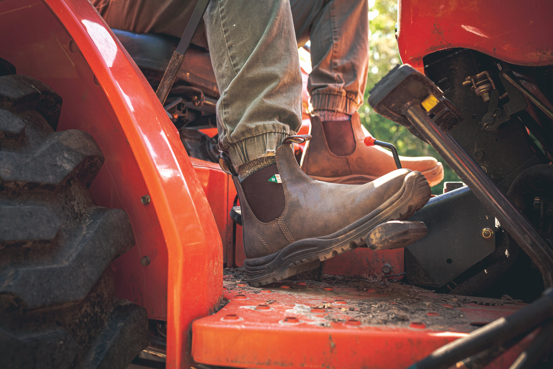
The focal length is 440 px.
The depth of the bent metal lever at pixel 384,144 exceeds that of the elastic pant cuff at pixel 255,147 by 18 centimeters.
The range from the camera to the spot at 61,299 is 41 centimeters.
A string stretched from the bent metal lever at pixel 384,144 to the elastic pant cuff at pixel 255,147 would measure 29 centimeters.
The camera is separated from the spot at 230,111 by 61 centimeters.
